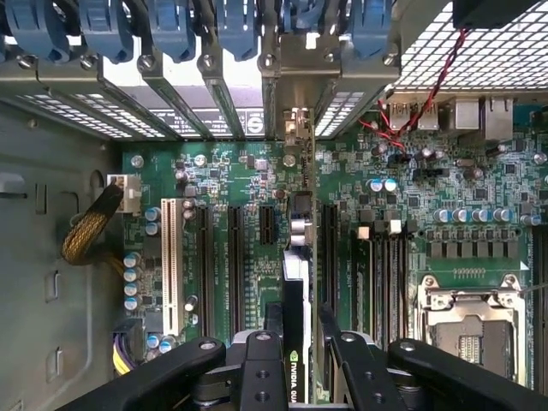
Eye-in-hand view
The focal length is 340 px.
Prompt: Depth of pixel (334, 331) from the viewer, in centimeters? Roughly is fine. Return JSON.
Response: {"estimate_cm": 13}

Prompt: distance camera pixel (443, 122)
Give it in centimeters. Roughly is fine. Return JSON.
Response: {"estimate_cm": 21}

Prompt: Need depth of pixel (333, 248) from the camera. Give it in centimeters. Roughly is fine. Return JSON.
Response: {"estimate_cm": 22}

